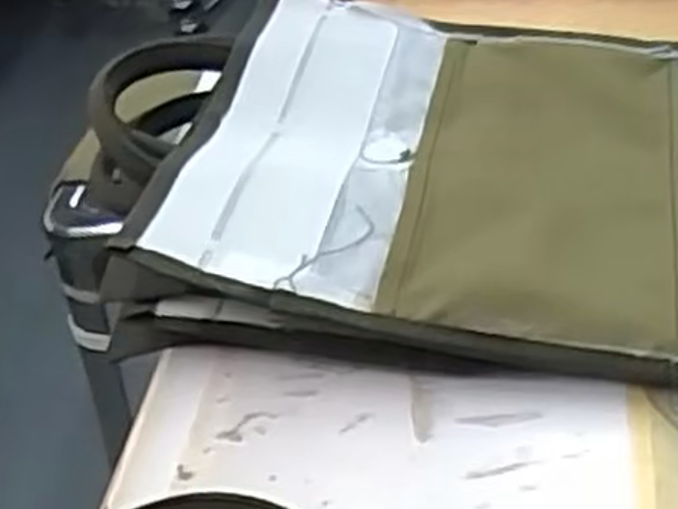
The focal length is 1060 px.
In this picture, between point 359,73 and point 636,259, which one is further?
point 359,73

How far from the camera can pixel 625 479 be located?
13.69 inches

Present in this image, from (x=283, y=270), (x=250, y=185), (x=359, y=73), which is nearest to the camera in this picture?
(x=283, y=270)

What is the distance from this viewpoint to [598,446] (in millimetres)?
361

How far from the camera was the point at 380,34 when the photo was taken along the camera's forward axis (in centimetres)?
53.5

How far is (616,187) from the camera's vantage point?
1.412 ft

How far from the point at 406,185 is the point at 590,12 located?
24.7 cm

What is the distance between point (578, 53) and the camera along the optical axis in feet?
1.684

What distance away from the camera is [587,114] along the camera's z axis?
478 mm

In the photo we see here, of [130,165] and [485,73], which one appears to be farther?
[485,73]

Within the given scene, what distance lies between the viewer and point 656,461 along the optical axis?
35.1 centimetres

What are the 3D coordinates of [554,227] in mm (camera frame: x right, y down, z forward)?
(85, -10, 411)

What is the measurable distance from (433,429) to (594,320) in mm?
69

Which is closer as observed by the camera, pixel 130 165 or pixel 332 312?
pixel 332 312

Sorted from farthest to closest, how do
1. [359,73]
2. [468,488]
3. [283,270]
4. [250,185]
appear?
[359,73], [250,185], [283,270], [468,488]

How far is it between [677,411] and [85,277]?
81.4 centimetres

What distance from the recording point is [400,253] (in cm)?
40.5

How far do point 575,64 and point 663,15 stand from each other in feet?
0.504

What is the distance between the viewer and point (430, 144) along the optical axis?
0.468 metres

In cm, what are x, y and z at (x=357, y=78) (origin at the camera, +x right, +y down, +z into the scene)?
(0.9, -8.4, 50.5)

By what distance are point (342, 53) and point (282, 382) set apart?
188 mm

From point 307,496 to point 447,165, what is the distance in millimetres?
160

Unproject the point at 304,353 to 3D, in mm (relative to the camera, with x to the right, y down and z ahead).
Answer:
(-12, 37, 407)
